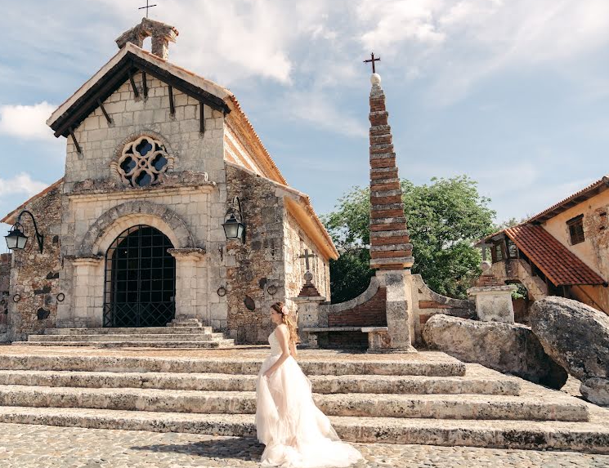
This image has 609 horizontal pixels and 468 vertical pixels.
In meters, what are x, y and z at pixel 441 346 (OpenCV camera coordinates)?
(2.65, 2.19, 8.56)

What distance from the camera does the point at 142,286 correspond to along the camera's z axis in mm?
12021

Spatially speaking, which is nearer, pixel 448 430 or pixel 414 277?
pixel 448 430

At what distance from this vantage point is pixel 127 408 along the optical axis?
5.96 metres

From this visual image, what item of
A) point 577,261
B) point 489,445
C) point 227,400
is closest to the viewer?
point 489,445

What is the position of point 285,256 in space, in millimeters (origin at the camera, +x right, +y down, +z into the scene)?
(-469, 569, 10928)

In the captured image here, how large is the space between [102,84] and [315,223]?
290 inches

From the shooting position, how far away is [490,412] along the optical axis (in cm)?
519

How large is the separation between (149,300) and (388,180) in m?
7.19

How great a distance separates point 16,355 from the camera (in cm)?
757

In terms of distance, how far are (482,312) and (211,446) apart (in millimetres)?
6265

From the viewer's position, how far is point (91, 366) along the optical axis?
716 centimetres

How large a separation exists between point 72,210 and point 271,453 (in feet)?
34.8

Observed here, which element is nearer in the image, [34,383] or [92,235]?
[34,383]

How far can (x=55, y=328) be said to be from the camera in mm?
11491

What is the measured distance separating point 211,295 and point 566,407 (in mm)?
8032

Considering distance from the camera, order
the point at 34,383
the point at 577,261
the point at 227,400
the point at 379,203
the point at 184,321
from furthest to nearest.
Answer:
the point at 577,261 > the point at 184,321 > the point at 379,203 > the point at 34,383 > the point at 227,400

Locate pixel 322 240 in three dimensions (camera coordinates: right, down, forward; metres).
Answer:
(0.68, 0.25, 16.73)

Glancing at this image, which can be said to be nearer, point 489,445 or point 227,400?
point 489,445

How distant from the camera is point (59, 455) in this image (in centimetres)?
442

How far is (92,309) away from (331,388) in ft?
27.0

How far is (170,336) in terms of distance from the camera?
10316mm

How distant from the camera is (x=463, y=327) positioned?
8422mm
